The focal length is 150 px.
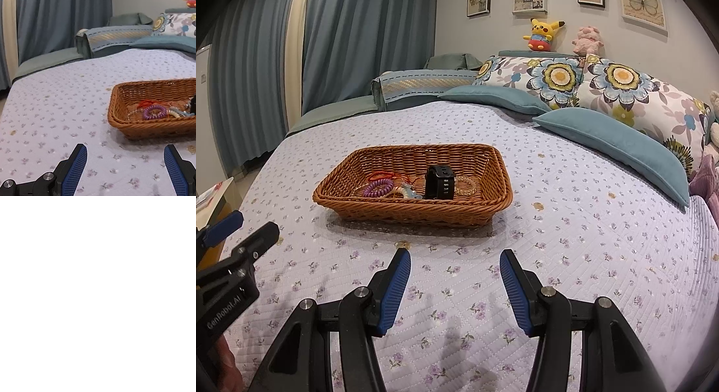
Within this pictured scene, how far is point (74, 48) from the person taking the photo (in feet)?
6.290

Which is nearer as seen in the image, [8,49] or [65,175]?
[65,175]

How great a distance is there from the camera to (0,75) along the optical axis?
5.912 ft

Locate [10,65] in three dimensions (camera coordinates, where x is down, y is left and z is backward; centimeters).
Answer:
(-46.5, 124.7, -178.9)

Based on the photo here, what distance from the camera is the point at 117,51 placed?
1181 mm

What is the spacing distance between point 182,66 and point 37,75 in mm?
843

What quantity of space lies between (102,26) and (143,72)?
1987 millimetres

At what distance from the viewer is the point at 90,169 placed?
0.223 meters

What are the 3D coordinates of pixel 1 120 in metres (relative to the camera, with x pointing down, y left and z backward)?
(0.068, 0.333, -0.423)

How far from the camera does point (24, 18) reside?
1676 millimetres

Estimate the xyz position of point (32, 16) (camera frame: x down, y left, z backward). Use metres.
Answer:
(-1.152, 0.993, -1.744)

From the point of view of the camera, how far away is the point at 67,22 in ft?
6.735

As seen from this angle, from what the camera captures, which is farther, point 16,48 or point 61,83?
point 16,48

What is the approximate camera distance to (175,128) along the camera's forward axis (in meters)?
0.235

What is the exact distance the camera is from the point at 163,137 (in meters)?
0.263

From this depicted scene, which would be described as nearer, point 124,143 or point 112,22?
point 124,143

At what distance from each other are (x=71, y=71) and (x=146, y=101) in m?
0.579

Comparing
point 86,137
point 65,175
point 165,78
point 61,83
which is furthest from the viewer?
point 61,83

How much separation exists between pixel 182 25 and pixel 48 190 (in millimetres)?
1241

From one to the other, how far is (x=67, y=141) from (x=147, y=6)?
74.27 inches

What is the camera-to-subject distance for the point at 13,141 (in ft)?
1.029

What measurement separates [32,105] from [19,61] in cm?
170.4

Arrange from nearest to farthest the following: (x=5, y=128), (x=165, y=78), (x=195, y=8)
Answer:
1. (x=5, y=128)
2. (x=165, y=78)
3. (x=195, y=8)
